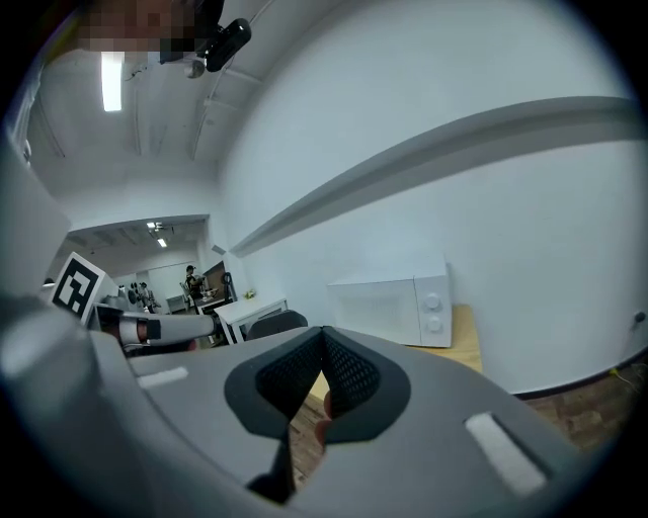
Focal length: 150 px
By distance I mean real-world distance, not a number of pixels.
the spot at (230,136) / the spot at (261,255) distance = 1.852 metres.
the spot at (408,332) / the spot at (303,318) distance = 0.765 metres.
the spot at (324,232) / the spot at (239,313) distance = 1.119 metres.
measured depth of the spot at (239,313) = 1.308 metres.
estimated depth of the spot at (230,136) = 1.688 metres.
greater camera distance (the spot at (408,332), the spot at (261,255)) = The spot at (261,255).
measured depth of the spot at (303,318) = 1.046 metres.
the spot at (276,207) camera distance = 1.109 metres.
